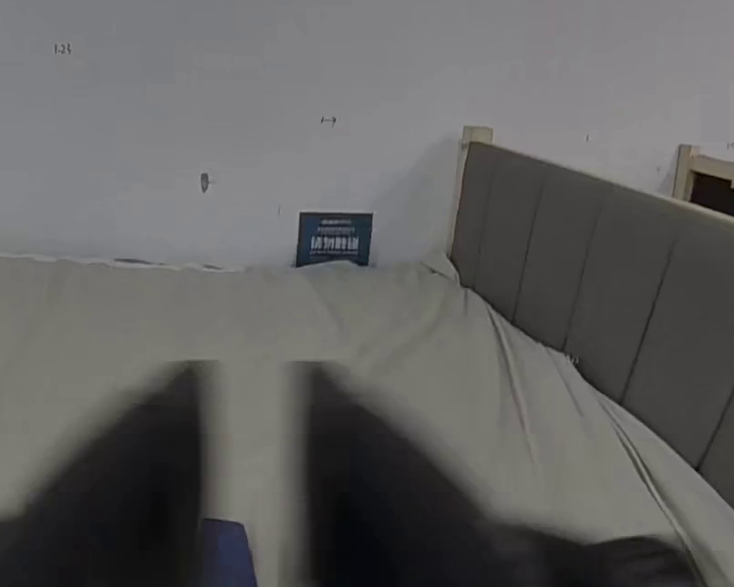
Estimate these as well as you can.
d(point (439, 328), point (633, 508)) (m): 0.468
d(point (35, 437), point (537, 289)) (m): 0.765
d(point (242, 466), point (575, 365)) (m): 0.493
